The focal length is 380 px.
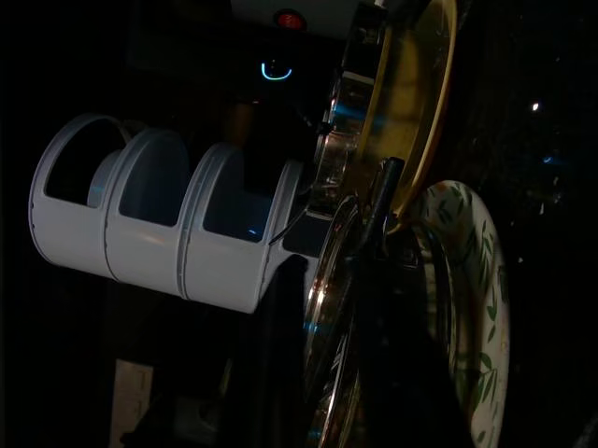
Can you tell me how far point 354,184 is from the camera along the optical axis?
11.16 inches

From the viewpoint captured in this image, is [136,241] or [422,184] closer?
[422,184]

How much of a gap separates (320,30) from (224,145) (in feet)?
0.70

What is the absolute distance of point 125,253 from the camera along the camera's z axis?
0.47 metres

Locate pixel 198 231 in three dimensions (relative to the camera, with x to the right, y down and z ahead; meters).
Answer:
(-0.128, 0.018, 0.468)

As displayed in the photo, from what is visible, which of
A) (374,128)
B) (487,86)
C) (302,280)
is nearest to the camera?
(302,280)

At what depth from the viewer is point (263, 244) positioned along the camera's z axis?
1.564 feet

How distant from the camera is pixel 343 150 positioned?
10.90 inches

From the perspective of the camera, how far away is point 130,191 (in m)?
0.47

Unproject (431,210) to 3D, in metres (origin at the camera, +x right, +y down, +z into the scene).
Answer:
(0.076, -0.004, 0.225)

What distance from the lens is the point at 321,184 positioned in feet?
0.94

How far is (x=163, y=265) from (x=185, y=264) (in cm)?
2.8

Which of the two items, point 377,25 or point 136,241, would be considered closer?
point 377,25

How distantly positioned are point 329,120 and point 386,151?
0.05m

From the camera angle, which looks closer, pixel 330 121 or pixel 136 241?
pixel 330 121

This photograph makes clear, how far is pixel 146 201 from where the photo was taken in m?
0.50

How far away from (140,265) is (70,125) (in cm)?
20.0

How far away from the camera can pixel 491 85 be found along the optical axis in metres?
0.20

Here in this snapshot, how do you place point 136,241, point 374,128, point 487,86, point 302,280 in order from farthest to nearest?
1. point 136,241
2. point 374,128
3. point 487,86
4. point 302,280

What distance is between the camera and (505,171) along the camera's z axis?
0.17 meters

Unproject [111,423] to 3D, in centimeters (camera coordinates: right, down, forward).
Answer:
(-41.6, 45.1, 81.8)

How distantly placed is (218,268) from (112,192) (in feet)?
0.52

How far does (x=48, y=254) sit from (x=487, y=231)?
1.720 ft
